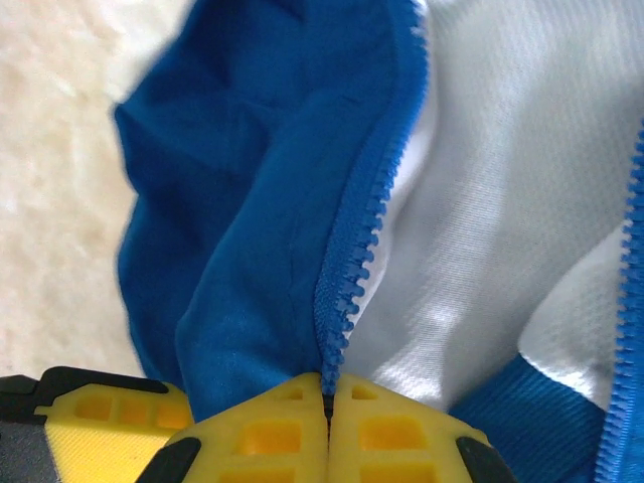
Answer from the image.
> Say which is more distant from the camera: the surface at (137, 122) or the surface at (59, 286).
The surface at (59, 286) is more distant.
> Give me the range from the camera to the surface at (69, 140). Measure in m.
About 0.249 metres from the camera.
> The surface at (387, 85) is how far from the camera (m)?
I'd say 0.121 metres.
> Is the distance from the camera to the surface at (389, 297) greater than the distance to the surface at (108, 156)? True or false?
false
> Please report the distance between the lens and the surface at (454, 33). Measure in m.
It's about 0.127 metres away.
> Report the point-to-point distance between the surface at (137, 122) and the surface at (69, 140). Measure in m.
Somewhere around 0.079 metres.
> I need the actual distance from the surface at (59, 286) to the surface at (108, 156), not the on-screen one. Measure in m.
Best guess: 0.111 metres.
